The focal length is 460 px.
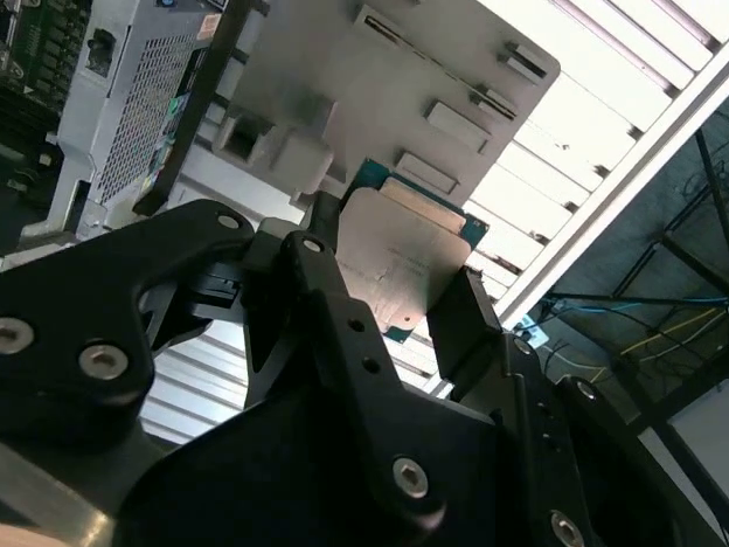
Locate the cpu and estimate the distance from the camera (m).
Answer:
(400,258), 0.144 m

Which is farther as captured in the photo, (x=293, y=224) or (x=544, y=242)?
(x=544, y=242)

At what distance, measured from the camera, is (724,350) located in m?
1.53

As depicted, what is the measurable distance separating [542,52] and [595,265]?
1190 millimetres

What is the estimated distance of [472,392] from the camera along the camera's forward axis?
4.50 inches

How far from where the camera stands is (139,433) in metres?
0.06

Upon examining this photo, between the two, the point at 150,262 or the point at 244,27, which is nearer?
the point at 150,262

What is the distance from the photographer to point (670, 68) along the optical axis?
37.0cm

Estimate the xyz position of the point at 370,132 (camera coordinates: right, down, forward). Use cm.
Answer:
(0.5, -11.7, 38.5)

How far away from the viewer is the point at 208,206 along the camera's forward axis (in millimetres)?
107

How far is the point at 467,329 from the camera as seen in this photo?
13.2cm

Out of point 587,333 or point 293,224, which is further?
point 587,333

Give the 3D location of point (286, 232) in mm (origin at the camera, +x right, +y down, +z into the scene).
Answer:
(-21, -11, 123)

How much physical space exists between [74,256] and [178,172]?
0.35m

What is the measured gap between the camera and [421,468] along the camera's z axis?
0.209ft

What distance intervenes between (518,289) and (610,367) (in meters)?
1.30

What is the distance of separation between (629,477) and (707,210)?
1506 millimetres

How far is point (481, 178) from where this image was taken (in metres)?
0.41
